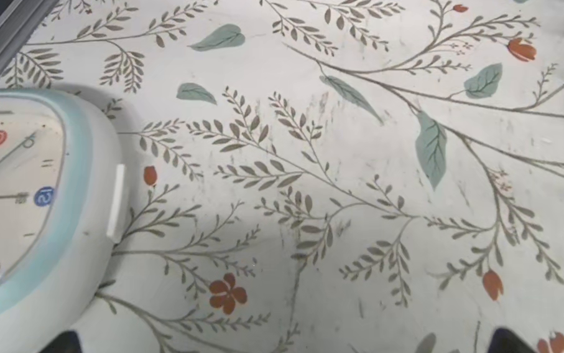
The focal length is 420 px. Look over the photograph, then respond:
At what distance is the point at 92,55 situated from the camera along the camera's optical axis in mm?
233

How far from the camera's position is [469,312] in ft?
0.567

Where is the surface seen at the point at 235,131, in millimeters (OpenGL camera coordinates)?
(-23, 22, -210)

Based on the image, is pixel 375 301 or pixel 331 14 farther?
pixel 331 14

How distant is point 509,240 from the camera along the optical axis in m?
0.185

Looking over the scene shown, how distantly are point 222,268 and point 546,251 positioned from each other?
13.7cm

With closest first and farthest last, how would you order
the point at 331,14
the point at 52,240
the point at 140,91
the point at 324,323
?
1. the point at 52,240
2. the point at 324,323
3. the point at 140,91
4. the point at 331,14

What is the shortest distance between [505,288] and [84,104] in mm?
190

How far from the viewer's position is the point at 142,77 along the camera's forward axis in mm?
226

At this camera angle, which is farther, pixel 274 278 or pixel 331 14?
pixel 331 14

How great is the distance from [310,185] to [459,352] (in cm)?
8.4

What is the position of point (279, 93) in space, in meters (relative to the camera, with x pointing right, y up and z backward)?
(-0.001, 0.043, -0.220)

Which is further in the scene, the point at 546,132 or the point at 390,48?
the point at 390,48

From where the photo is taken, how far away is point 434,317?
0.172 metres

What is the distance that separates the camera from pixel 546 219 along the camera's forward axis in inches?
7.42

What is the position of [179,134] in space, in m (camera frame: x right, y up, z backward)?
(-0.051, 0.021, -0.209)

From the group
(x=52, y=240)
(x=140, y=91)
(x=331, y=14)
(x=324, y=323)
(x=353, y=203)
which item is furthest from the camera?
(x=331, y=14)

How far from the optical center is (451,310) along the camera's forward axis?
0.173m

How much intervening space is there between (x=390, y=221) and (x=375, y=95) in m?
0.066

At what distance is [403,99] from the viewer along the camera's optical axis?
0.714 feet

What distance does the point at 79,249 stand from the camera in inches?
6.09

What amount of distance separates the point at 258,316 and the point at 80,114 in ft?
0.348

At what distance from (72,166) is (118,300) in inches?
2.11
